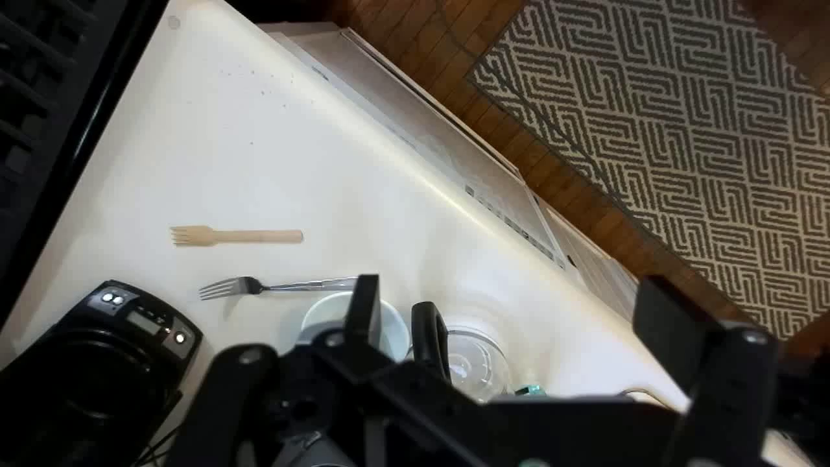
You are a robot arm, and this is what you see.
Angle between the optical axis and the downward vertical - 24 deg
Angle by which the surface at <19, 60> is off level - 12 deg
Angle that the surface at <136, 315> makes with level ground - 54 deg
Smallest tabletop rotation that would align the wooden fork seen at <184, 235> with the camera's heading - 85 deg
